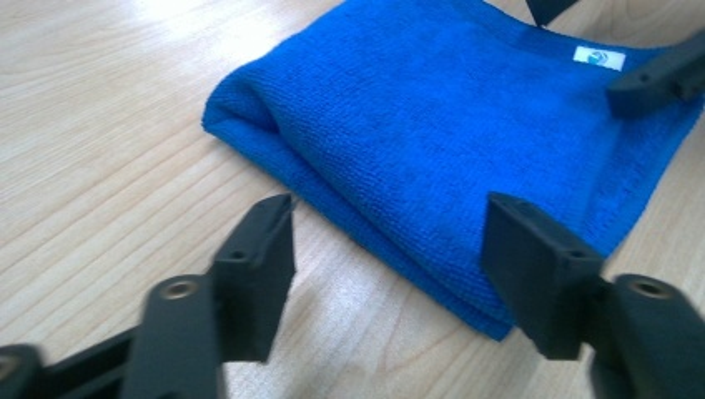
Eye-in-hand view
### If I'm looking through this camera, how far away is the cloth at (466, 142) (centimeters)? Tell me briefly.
The z-distance from the camera to the cloth at (466, 142) is 14.0 cm.

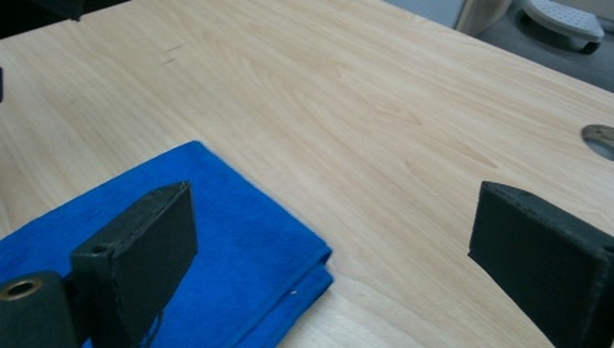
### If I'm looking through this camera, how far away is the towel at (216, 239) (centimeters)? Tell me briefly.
The z-distance from the camera to the towel at (216, 239) is 18.8 cm.

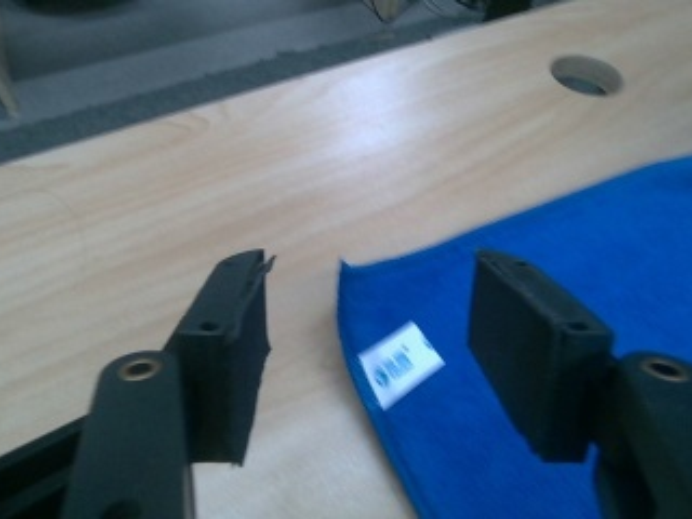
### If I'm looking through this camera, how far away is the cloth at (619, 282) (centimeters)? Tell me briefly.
The z-distance from the camera to the cloth at (619, 282) is 22.6 cm.

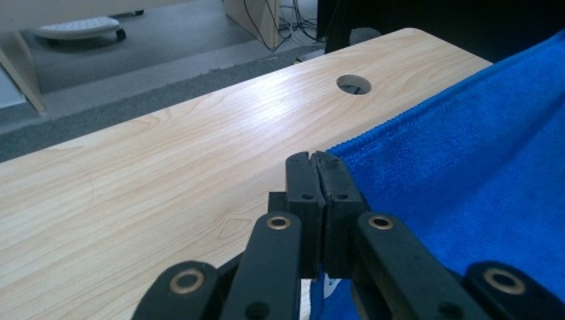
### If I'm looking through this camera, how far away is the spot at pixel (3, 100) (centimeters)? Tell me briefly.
The z-distance from the camera to the spot at pixel (3, 100) is 107.6 cm.

